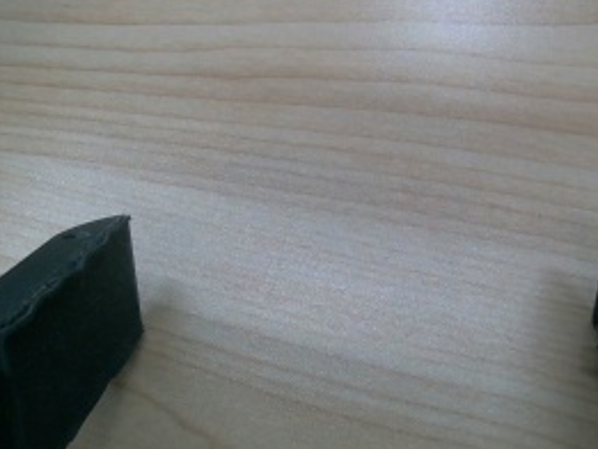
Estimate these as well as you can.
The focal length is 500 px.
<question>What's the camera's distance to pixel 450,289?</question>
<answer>Close to 10.1 centimeters.</answer>
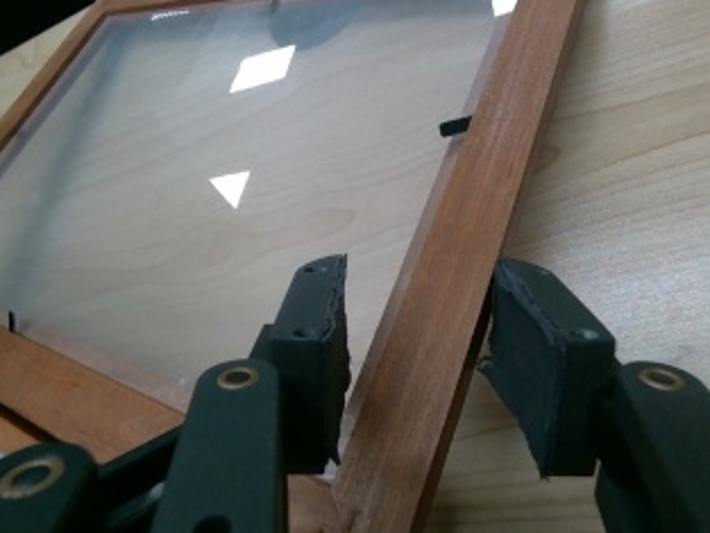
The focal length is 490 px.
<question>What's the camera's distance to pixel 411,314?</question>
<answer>Close to 8.7 centimeters.</answer>
